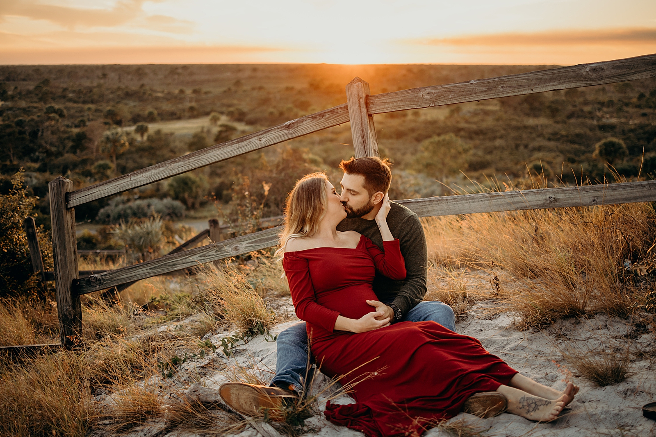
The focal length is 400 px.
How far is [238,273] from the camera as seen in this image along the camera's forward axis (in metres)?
4.66

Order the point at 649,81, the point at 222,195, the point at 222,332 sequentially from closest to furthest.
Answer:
the point at 222,332 → the point at 222,195 → the point at 649,81

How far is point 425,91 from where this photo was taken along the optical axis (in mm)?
3023

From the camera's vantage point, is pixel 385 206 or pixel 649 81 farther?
pixel 649 81

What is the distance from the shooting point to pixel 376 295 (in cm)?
301

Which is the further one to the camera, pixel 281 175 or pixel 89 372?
pixel 281 175

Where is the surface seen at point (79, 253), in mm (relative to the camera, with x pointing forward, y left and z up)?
(9898, 6201, -869)

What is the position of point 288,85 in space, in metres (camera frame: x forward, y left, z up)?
(53.19, 5.25, 17.85)

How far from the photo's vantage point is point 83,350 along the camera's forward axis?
3.73 meters

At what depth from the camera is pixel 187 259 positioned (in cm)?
377

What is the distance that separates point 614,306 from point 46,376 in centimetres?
429

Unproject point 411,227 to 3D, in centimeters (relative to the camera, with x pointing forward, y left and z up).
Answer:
(295, -62, -7)

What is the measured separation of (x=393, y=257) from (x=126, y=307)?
4.17m

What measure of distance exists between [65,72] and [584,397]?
52.0m

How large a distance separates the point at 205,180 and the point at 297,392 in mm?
19842

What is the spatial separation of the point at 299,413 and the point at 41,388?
7.10 ft

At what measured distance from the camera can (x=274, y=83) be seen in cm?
5447

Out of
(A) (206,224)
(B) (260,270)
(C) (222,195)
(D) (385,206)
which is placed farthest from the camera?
(C) (222,195)

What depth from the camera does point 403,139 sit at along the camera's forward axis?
33875mm

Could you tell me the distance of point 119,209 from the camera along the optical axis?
17125 mm

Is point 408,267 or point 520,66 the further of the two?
point 520,66

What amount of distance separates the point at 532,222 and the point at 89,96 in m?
41.6

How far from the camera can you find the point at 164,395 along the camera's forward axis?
2.79 meters
